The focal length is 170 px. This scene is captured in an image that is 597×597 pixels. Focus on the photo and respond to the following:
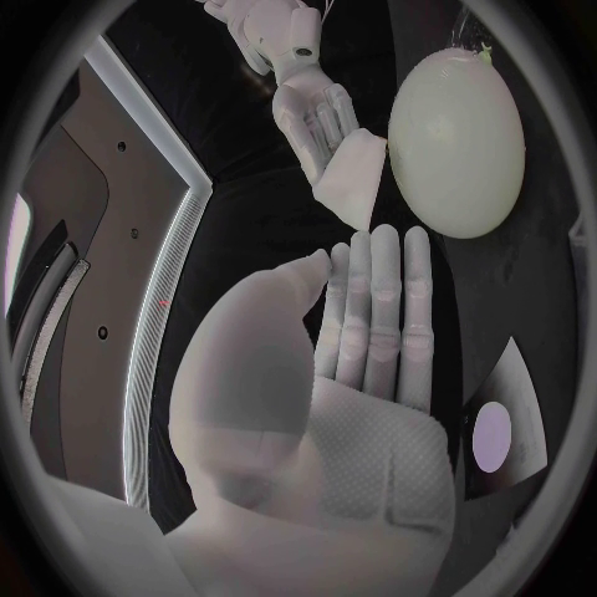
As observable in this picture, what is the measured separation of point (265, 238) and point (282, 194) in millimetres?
284

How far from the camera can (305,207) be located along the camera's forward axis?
92.7 centimetres

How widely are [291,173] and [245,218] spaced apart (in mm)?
418

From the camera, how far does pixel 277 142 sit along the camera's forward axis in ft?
3.43

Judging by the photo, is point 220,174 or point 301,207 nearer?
point 301,207

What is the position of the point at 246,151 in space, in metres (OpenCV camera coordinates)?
(-0.434, -0.983, 1.170)

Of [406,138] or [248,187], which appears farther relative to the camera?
[248,187]

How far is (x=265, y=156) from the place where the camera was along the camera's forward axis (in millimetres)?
1162

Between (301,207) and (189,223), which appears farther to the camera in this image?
(189,223)

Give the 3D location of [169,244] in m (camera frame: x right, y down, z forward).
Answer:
(-1.155, -0.384, 1.221)

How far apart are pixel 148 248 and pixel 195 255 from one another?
43.1 cm

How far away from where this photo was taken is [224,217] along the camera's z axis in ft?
4.19

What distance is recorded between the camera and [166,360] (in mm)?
1083

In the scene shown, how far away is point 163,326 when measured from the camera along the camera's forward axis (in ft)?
3.93

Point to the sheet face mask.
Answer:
[348, 185]

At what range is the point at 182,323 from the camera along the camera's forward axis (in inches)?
43.50

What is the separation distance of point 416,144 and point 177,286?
1.70 meters

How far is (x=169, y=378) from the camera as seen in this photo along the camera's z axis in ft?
3.29
